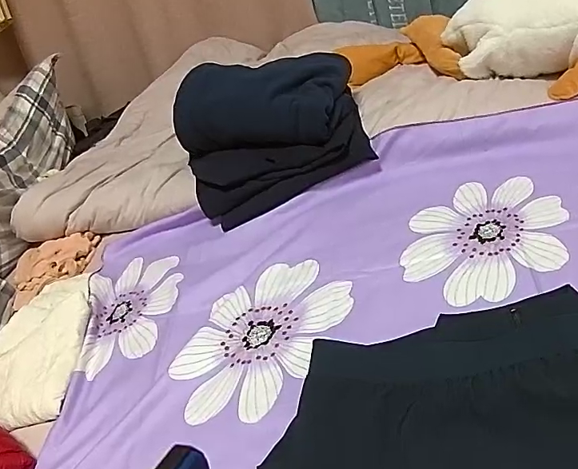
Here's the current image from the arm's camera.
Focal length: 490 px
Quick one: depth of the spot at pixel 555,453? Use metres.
Looks like 0.343 metres.
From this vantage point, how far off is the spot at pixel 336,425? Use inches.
17.6 inches.
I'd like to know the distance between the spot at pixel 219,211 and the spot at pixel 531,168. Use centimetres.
Close to 52.6 centimetres.
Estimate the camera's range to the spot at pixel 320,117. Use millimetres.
The camera is 796 millimetres from the spot at pixel 320,117.
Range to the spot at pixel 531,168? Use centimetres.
I'd say 72.1 centimetres.
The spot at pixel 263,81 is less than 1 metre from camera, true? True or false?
True.
